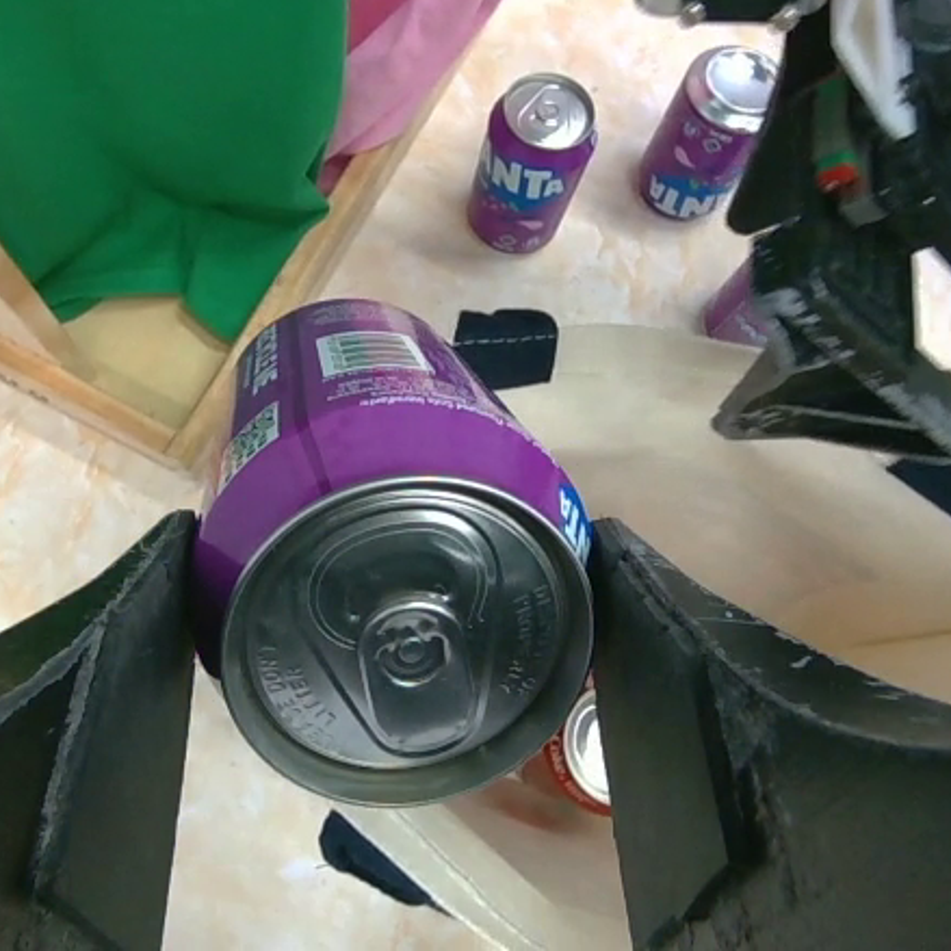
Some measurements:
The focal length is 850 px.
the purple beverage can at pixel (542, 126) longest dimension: 114mm
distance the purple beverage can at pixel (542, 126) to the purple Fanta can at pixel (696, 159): 116mm
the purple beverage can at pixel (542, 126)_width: 59mm
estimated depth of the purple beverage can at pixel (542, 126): 484mm
